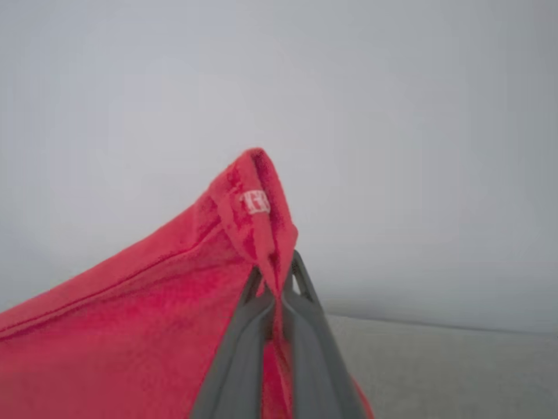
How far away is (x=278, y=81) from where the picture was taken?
1.026ft

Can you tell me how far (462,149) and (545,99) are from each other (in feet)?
0.265

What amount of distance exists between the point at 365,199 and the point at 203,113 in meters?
0.237

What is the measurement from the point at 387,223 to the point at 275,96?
0.226m

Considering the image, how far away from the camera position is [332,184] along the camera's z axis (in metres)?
0.383

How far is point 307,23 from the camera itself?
0.281 metres

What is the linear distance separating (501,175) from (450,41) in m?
0.162

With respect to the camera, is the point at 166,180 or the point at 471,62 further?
the point at 166,180

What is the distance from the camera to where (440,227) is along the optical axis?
1.276ft

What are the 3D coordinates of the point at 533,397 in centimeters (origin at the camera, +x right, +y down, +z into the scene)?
(23.4, 17.2, 25.9)

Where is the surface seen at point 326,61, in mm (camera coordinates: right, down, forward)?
(48, -148, 291)

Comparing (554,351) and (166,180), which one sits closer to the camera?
(554,351)

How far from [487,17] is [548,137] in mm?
140

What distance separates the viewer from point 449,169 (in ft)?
1.095

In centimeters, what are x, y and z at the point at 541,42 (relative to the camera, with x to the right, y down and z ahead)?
(22.7, -14.4, 24.4)

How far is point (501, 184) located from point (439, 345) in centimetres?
19.5

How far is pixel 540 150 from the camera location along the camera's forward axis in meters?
0.299

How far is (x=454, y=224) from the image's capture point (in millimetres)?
381

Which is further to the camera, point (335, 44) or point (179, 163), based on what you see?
point (179, 163)

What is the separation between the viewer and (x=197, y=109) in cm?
35.6

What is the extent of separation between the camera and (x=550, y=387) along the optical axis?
0.262 metres
